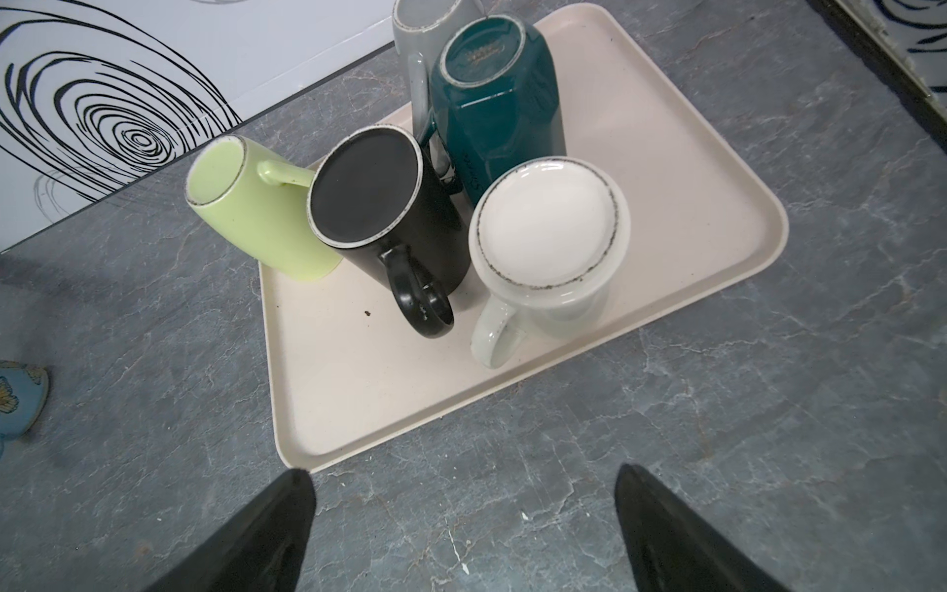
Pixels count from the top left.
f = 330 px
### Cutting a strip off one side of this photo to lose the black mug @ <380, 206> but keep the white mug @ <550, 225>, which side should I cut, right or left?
left

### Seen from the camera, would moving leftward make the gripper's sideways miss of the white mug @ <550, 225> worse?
yes

